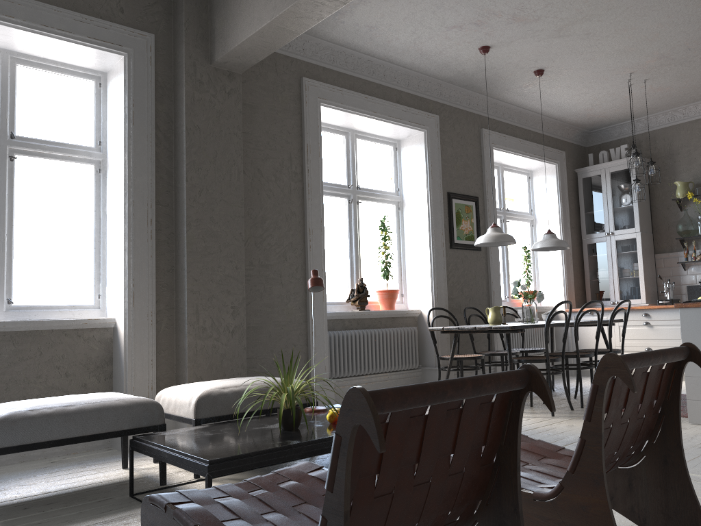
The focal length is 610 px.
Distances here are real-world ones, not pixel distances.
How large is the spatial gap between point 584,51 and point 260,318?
396 centimetres

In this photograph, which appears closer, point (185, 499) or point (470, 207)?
point (185, 499)

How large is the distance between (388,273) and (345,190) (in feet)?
3.15

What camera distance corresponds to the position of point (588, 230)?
8154 millimetres

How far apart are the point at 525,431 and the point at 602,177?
15.8 ft

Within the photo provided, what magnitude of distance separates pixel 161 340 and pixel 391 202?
3026mm

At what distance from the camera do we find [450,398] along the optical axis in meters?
1.16

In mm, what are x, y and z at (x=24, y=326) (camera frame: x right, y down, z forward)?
(-2272, 409, 3917)

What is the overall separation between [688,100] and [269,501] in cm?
744

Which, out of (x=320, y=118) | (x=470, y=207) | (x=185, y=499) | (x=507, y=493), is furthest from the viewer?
(x=470, y=207)

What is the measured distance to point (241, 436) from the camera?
2878mm

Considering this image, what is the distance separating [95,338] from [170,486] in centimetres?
157

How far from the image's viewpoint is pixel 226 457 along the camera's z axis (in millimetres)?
2446

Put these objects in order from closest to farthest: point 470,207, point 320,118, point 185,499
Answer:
point 185,499, point 320,118, point 470,207

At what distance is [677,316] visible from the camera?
22.4 feet

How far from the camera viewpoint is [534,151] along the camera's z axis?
770cm

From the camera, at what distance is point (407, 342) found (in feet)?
20.2

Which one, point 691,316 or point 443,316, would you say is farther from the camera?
point 443,316

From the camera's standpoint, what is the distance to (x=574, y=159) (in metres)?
8.39

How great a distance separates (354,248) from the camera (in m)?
6.09

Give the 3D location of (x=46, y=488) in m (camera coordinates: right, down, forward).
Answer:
(-1.74, 1.19, 3.19)

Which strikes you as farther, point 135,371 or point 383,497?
point 135,371

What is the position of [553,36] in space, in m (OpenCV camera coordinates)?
(1.60, -2.05, 5.48)
